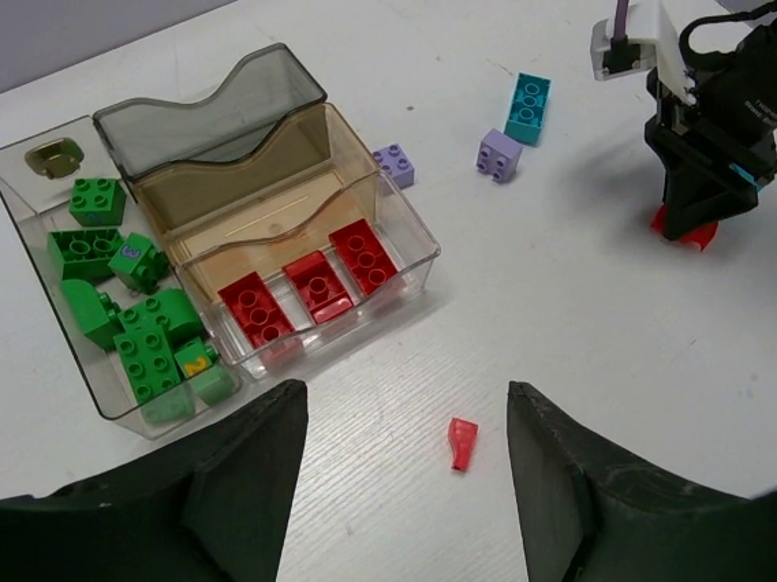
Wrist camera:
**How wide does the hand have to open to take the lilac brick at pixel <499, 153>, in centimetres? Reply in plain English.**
The true width of the lilac brick at pixel <499, 153> is 3 centimetres.

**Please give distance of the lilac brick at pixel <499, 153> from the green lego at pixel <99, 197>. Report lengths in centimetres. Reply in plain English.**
The estimated distance from the green lego at pixel <99, 197> to the lilac brick at pixel <499, 153> is 32 centimetres.

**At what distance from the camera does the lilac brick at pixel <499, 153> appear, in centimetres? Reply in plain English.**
The z-distance from the camera to the lilac brick at pixel <499, 153> is 45 centimetres.

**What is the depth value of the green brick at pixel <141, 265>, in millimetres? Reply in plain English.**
The distance between the lens and the green brick at pixel <141, 265> is 389 millimetres.

